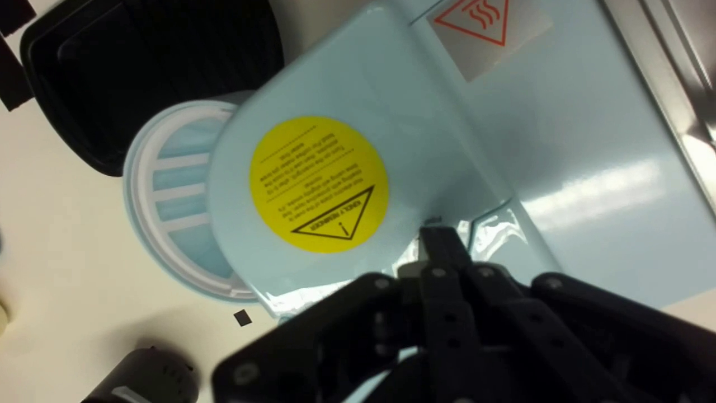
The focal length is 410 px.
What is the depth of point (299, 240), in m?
0.20
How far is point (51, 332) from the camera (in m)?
0.57
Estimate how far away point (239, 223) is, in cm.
19.9
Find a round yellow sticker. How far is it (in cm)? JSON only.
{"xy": [316, 172], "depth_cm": 18.1}
